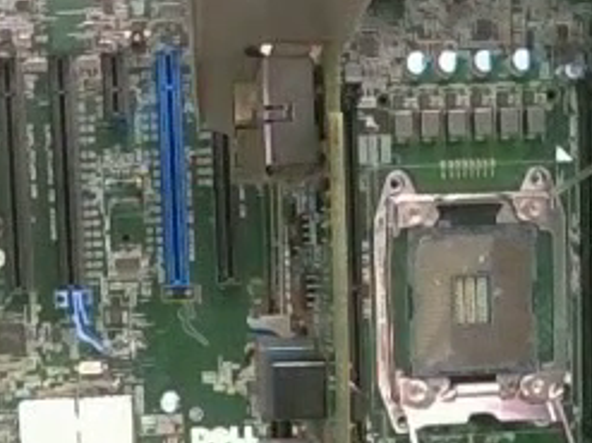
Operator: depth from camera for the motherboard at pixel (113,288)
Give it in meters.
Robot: 0.371
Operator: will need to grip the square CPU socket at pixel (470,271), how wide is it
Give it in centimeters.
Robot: 5.0
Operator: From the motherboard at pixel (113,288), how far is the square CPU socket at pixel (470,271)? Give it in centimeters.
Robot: 14.0
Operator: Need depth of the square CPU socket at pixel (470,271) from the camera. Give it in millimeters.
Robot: 372
